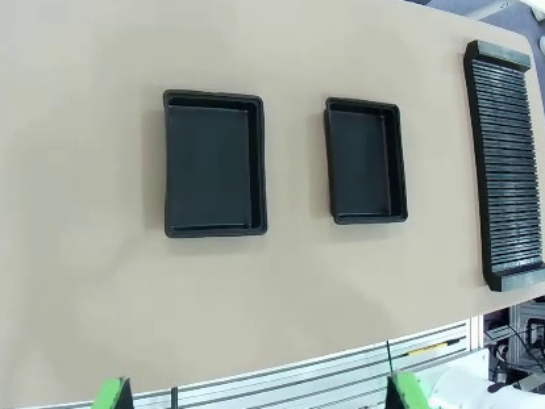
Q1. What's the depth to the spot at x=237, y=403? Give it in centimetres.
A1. about 77.3 cm

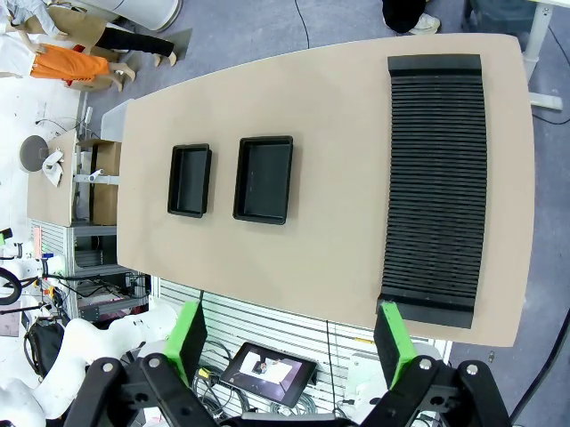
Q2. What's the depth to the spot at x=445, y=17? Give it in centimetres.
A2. about 121.7 cm

